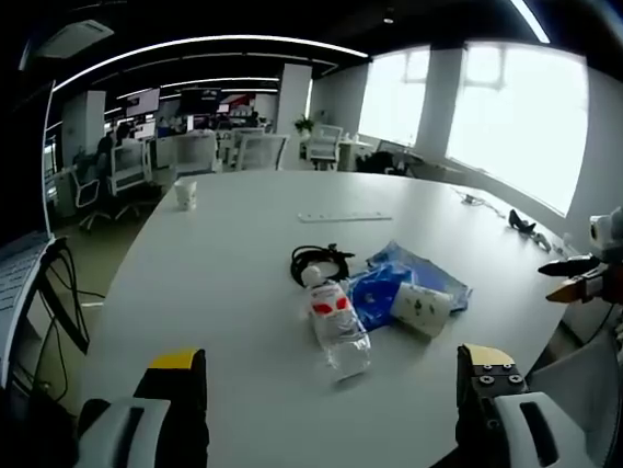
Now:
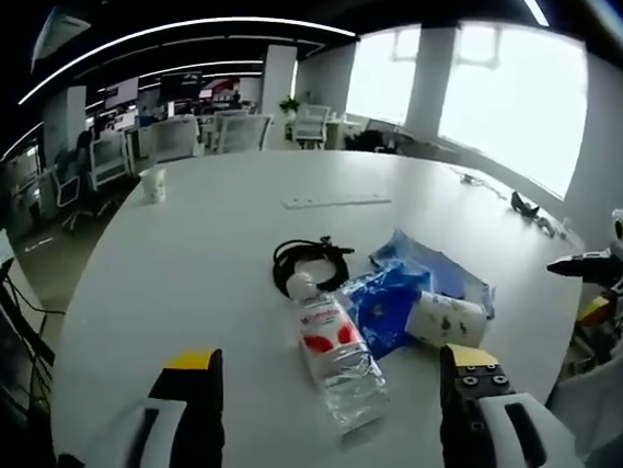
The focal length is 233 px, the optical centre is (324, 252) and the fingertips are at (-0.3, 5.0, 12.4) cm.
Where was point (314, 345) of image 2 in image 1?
[320, 311]
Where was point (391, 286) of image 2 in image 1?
[379, 280]
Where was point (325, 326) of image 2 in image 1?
[328, 298]
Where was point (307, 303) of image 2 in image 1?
[316, 287]
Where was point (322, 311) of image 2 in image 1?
[326, 289]
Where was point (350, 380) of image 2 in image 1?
[346, 343]
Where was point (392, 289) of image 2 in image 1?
[380, 282]
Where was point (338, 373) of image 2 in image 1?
[337, 337]
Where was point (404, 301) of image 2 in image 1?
[389, 292]
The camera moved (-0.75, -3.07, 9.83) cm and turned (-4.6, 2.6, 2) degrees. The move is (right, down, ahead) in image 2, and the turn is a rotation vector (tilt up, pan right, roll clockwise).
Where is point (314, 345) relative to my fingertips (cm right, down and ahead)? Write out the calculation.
Match in image 1: (320, 311)
Lens distortion: too large to triangulate
Depth ~ 18.8 cm
Right of the camera ~ -0.9 cm
Down from the camera ~ 7.9 cm
From the fingertips = (right, down, depth) - fingertips = (-0.9, 7.9, 18.8) - (-0.3, 5.0, 12.4) = (-0.6, 2.9, 6.4) cm
Between the fingers? no
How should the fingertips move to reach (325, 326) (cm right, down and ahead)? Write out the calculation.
Match in image 1: (328, 298)
Lens distortion: small
Corrected for the turn = (328, 298) rotated by (4.6, -2.6, -2) degrees = (319, 279)
Disparity in y = 279 - 326 = -47 px
Pixels from centre = 279 - 252 = 27 px
Depth = (focal length * move down - pixels from centre * move ahead) / disparity = (233 * (-3.07) - 27 * 9.83) / (-47) = (-715.31 - 265.41) / (-47) = -980.72 / (-47) = 20.9 cm
Right of the camera ~ 0.0 cm
Down from the camera ~ 6.9 cm
From the fingertips = (right, down, depth) - fingertips = (0.0, 6.9, 20.9) - (-0.3, 5.0, 12.4) = (0.3, 1.9, 8.5) cm
Between the fingers? no
